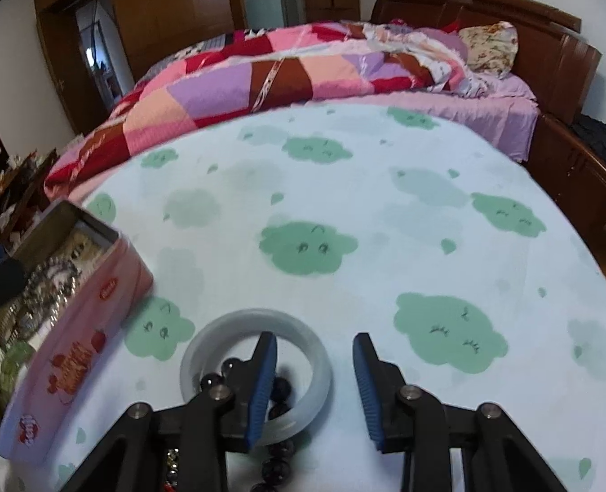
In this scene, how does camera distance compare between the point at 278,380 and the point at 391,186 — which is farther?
the point at 391,186

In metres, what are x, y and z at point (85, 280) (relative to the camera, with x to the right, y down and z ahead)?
(-0.130, 0.017, 0.125)

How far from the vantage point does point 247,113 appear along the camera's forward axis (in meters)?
0.699

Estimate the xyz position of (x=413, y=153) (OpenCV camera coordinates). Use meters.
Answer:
(0.103, -0.089, 0.235)

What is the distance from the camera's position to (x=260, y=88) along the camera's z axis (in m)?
0.679

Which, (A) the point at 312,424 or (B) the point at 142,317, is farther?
(B) the point at 142,317

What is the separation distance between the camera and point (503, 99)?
80.3cm

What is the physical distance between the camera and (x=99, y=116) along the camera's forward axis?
8.685 feet

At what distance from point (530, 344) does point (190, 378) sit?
19.1cm

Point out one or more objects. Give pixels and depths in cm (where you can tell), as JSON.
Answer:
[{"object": "pale bangle", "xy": [319, 364]}, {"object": "counter", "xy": [409, 234], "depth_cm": 17.7}]

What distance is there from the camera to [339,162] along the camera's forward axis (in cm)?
23.7

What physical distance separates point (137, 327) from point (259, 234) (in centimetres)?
10.9

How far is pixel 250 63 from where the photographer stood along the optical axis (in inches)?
27.60

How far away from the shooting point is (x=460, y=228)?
0.574 feet

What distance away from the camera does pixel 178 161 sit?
278 millimetres

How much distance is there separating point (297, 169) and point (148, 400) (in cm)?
21.1

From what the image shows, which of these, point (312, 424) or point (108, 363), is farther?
point (108, 363)

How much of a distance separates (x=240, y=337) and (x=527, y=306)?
17.8cm
